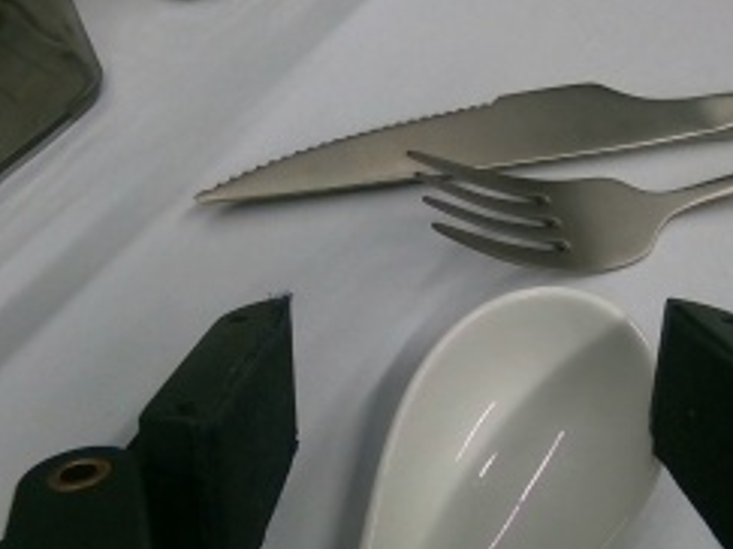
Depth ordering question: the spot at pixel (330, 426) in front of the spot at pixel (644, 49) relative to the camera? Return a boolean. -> True
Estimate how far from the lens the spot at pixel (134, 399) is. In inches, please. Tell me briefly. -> Around 4.8 inches.
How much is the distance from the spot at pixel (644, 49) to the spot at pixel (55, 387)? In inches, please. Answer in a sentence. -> I get 6.2 inches.
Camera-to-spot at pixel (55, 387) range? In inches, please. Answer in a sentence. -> The camera is 4.9 inches from the spot at pixel (55, 387).
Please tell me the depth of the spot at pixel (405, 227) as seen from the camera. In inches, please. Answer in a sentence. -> I'd say 5.6 inches.
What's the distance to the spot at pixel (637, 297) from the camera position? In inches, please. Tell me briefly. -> 5.3 inches, roughly.
